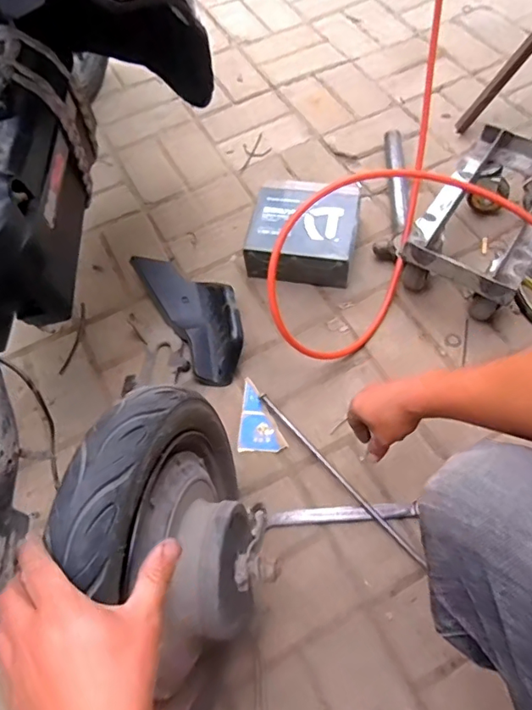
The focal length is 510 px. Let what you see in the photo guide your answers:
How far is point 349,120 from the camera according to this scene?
1.06 meters

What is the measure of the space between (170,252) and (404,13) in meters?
0.85

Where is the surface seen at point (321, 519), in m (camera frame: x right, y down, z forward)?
(0.075, 0.224, 0.687)

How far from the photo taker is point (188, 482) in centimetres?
50.3

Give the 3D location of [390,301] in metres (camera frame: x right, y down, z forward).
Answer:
(0.206, -0.089, 0.834)

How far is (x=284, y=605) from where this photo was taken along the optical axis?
0.64m

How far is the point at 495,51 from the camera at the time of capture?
1.12 metres

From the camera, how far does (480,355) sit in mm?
779

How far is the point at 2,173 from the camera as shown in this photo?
54.3 cm

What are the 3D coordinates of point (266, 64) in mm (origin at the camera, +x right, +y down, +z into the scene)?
(1, -671, 1169)

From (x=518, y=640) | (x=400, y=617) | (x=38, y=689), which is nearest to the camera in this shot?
(x=38, y=689)

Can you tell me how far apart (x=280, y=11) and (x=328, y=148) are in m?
0.52

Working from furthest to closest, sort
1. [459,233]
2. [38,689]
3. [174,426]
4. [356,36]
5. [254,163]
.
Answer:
[356,36], [254,163], [459,233], [174,426], [38,689]

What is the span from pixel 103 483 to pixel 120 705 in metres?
0.15

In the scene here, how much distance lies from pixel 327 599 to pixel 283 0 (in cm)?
137.4

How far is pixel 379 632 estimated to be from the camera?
62.0cm

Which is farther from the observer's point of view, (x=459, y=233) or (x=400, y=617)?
(x=459, y=233)

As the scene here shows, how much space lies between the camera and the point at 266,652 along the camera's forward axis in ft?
2.03

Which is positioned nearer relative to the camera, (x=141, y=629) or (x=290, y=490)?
(x=141, y=629)

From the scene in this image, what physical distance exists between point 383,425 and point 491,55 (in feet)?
3.26

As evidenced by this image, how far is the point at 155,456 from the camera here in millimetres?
432

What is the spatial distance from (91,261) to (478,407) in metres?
0.74

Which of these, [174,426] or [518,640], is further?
[174,426]
